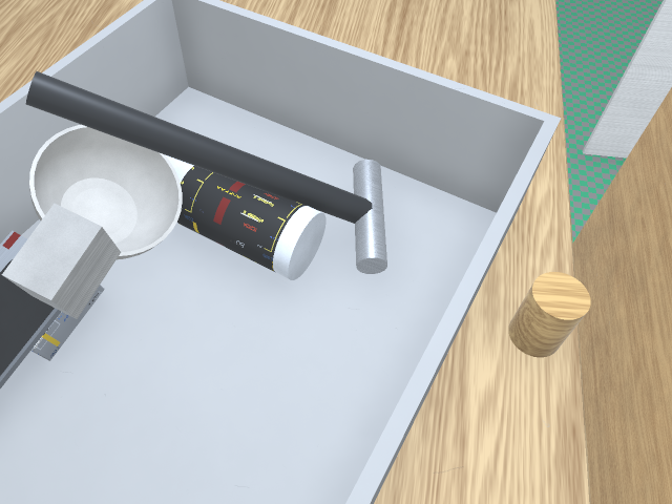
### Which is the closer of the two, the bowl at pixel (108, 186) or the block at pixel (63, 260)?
block

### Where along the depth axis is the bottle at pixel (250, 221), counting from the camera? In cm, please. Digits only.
46.7

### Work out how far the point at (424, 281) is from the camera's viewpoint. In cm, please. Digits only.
51.0

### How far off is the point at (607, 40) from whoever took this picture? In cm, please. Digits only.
233.9

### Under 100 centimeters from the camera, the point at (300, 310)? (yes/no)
Yes

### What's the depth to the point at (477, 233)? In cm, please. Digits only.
54.5

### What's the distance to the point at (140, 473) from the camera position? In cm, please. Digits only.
40.0

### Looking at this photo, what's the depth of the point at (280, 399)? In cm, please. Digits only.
43.9

